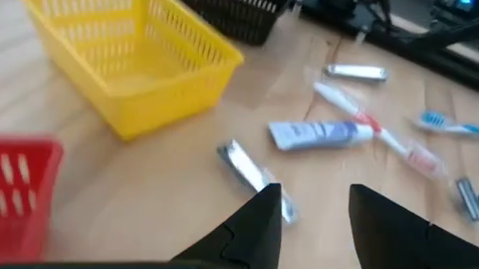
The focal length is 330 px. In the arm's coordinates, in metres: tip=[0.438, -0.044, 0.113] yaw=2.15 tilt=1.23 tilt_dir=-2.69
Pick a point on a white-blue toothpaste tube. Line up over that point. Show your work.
White-blue toothpaste tube: at (317, 133)
Where the gripper would land: below the image
Offset right in the image ≈ 0.048 m
Offset up in the image ≈ 0.157 m
Image right, in the arm's axes = (cos(yaw), sin(yaw)) = (cos(2.15), sin(2.15)) = (-0.547, 0.837)
Image up, in the arm's axes = (-sin(yaw), cos(yaw)) = (-0.837, -0.547)
Move = offset right · image right + offset up · image up = 0.048 · (-0.547, 0.837) + 0.157 · (-0.837, -0.547) = (-0.158, -0.046) m
Goal = tip + move = (0.438, -0.044) + (-0.158, -0.046) = (0.280, -0.090) m
Length of the move = √((-0.158)² + (-0.046)²) = 0.165 m
Lined up already (within 0.02 m)? 0.165 ≥ 0.02, so no
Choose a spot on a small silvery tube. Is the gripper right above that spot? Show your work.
Small silvery tube: at (252, 174)
Where the gripper would land: below the image
Offset right in the image ≈ -0.005 m
Offset up in the image ≈ 0.100 m
Image right, in the arm's axes = (cos(yaw), sin(yaw)) = (cos(2.15), sin(2.15)) = (-0.547, 0.837)
Image up, in the arm's axes = (-sin(yaw), cos(yaw)) = (-0.837, -0.547)
Move = offset right · image right + offset up · image up = -0.005 · (-0.547, 0.837) + 0.100 · (-0.837, -0.547) = (-0.081, -0.059) m
Goal = tip + move = (0.438, -0.044) + (-0.081, -0.059) = (0.357, -0.103) m
Length of the move = √((-0.081)² + (-0.059)²) = 0.100 m
Lined up (within 0.02 m)? 0.100 ≥ 0.02, so no
